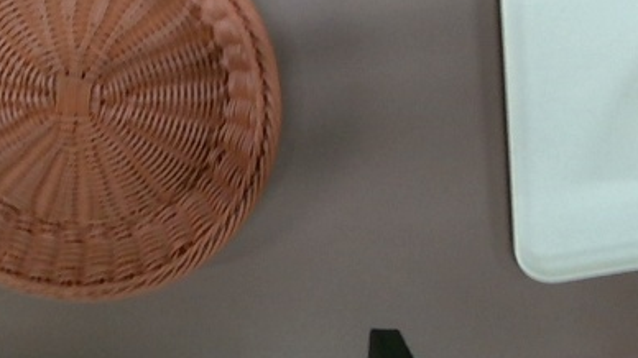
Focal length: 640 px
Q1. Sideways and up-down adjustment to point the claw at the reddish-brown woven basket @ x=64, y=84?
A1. 10.8 centimeters to the left, 3.7 centimeters up

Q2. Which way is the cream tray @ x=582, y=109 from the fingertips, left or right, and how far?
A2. 27.9 centimeters to the right

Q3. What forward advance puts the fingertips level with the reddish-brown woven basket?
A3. 31.1 centimeters

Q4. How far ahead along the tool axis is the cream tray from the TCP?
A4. 32.4 centimeters

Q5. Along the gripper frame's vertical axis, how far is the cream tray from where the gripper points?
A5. 1.7 centimeters up

